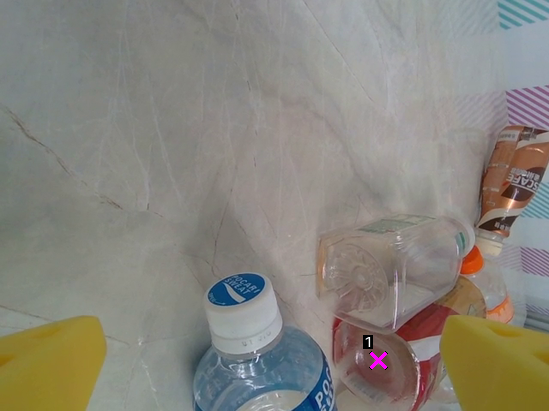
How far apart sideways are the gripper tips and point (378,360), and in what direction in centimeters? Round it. right: 7 cm
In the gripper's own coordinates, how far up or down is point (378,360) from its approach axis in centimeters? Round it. down: 12 cm
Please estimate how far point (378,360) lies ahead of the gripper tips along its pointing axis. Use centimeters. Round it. 9 cm
